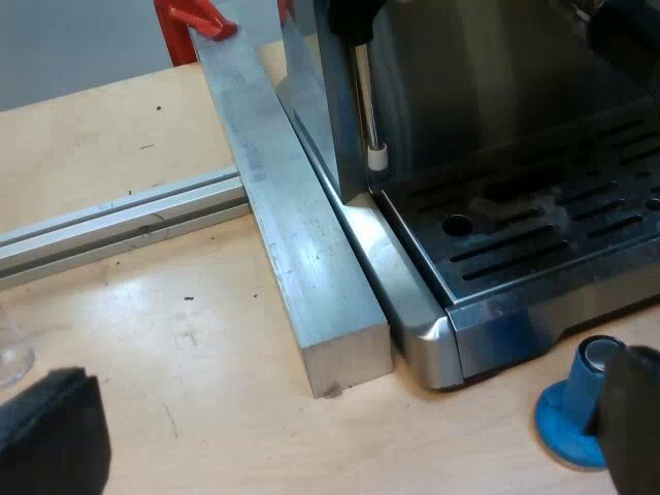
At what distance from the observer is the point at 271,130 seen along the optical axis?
0.49 m

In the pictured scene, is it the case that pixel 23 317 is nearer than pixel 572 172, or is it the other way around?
pixel 572 172

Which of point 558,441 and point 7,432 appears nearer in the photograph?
point 7,432

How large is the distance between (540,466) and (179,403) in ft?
0.70

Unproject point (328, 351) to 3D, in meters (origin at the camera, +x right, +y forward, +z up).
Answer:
(-0.005, 0.350, -0.049)

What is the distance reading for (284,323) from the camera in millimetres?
423

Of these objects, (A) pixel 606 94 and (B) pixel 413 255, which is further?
(A) pixel 606 94

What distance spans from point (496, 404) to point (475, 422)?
0.055ft

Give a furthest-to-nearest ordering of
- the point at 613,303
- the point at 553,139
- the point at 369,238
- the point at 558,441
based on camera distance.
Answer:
the point at 553,139
the point at 369,238
the point at 613,303
the point at 558,441

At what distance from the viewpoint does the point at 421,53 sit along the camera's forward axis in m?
0.36

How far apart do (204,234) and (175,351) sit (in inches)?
4.44

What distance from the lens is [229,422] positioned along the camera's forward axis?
376mm

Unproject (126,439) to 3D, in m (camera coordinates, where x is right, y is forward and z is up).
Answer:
(-0.127, 0.377, -0.106)

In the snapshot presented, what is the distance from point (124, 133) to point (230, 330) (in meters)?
0.29

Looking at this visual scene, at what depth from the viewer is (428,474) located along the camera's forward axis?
33.7cm

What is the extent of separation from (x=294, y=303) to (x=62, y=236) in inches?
8.48

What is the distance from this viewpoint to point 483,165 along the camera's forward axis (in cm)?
42.0

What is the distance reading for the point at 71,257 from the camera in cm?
48.3

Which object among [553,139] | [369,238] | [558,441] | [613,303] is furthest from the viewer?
[553,139]

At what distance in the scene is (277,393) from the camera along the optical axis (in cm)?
38.5

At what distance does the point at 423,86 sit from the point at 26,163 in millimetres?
414

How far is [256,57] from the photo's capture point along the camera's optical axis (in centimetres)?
57.8

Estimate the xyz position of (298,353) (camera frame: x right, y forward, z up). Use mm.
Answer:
(-26, 404, -58)
